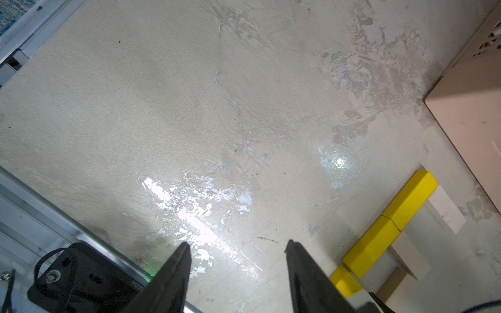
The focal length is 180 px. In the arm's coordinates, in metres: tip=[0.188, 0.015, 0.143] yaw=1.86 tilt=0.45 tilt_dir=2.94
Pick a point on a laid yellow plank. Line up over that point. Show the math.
Laid yellow plank: pixel (421, 185)
Spot straight below the gripper: (222, 187)
Error right in the picture ≈ 0.296 m
Error up in the picture ≈ -0.011 m
Picture right, in the arm's axes = (cos(yaw), sin(yaw)) = (cos(1.86), sin(1.86)) = (-0.285, 0.958)
Picture up, in the arm's axes = (-sin(yaw), cos(yaw)) = (-0.958, -0.285)
Move = error right × picture right + error up × picture up = 0.296 × (-0.285, 0.958) + (-0.011) × (-0.958, -0.285) = (-0.074, 0.287) m
Goal = tip + move = (0.188, 0.015) + (-0.074, 0.287) = (0.114, 0.302) m
Length of the move = √((-0.074)² + 0.287²) = 0.296 m
Already lined up (within 0.02 m)? 0.296 ≥ 0.02, so no
